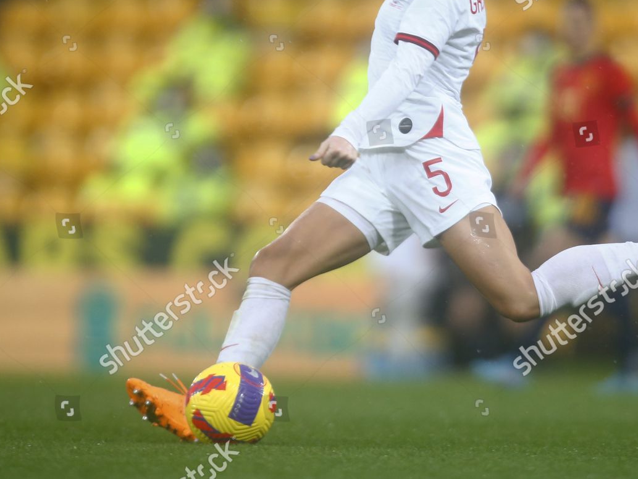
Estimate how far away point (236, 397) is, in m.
7.99
